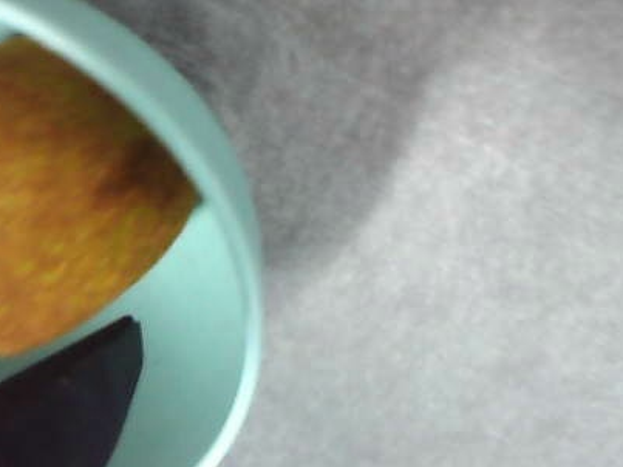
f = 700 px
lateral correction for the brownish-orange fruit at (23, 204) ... left
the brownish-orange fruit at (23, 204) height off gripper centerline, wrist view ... 22mm up
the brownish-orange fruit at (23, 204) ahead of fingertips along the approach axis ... 8mm
